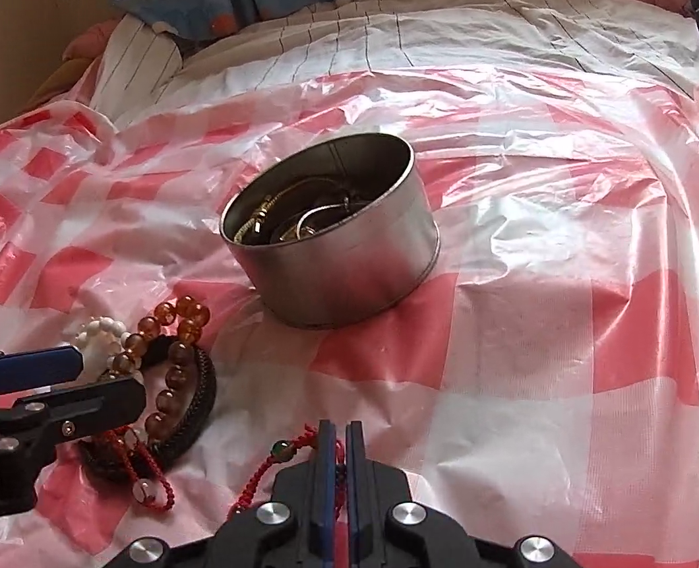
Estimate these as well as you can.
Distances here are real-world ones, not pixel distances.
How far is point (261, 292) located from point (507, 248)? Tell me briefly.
Looks like 11.4 cm.
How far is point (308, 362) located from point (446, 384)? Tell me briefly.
Looks like 5.9 cm.
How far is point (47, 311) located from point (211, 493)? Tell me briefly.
Looks like 17.5 cm.
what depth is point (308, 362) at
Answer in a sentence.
It's roughly 16.7 cm from the lens.
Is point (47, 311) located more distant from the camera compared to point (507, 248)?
Yes.
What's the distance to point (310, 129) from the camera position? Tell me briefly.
Roughly 32.3 cm.
